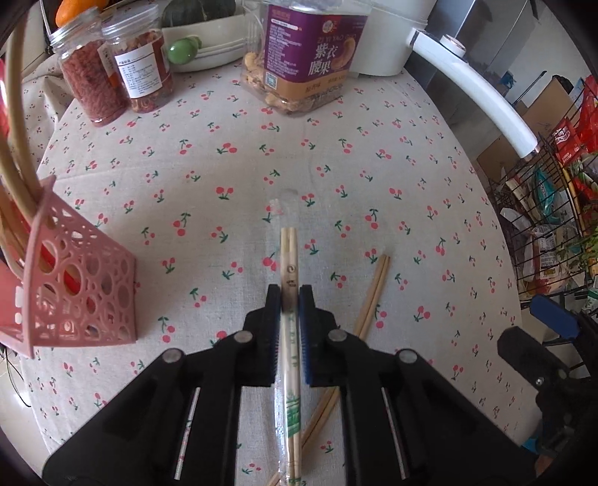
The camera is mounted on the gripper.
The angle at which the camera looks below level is 70 deg.
